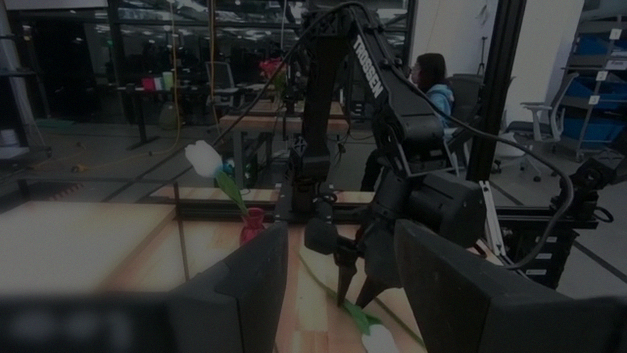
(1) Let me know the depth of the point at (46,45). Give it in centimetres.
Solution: 428 centimeters from the camera.
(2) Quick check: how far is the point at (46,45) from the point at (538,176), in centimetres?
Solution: That's roughly 645 centimeters.
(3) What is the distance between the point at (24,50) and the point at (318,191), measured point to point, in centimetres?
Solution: Looks like 516 centimeters.
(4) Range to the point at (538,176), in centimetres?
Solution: The depth is 349 centimeters.
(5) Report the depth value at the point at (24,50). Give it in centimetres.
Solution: 394 centimeters from the camera.
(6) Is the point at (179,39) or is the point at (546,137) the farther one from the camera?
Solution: It's the point at (179,39).
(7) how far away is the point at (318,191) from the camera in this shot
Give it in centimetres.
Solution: The camera is 70 centimeters from the point at (318,191).
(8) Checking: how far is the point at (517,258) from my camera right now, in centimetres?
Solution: Approximately 71 centimeters.
